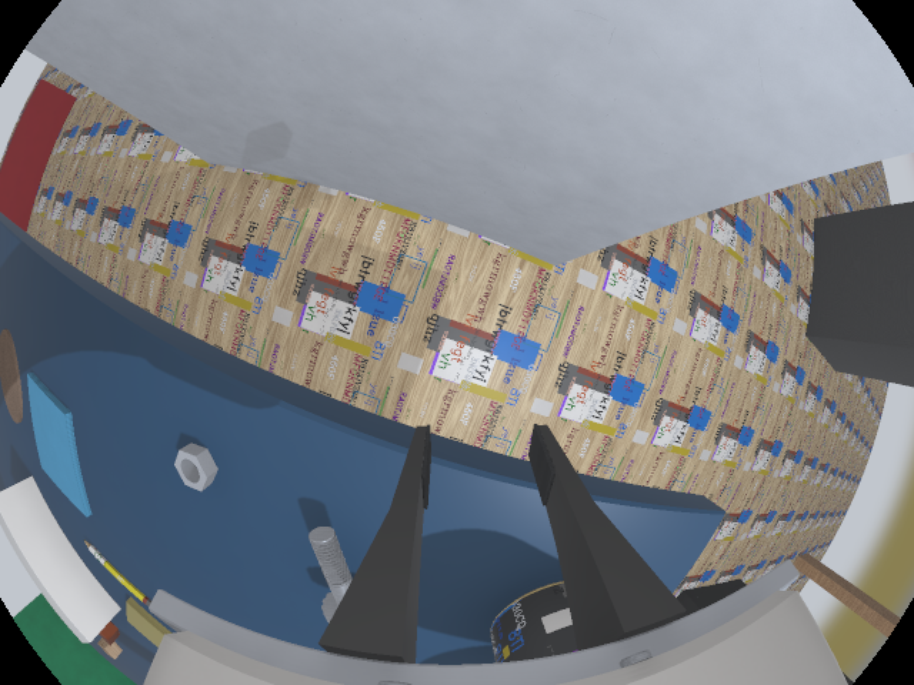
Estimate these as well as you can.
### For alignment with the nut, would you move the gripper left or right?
Left

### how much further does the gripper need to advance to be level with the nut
0.5 centimetres

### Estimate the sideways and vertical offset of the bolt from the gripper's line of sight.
Left by 6.0 centimetres / down by 6.2 centimetres

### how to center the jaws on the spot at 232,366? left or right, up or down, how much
Left by 11.3 centimetres / up by 0.6 centimetres

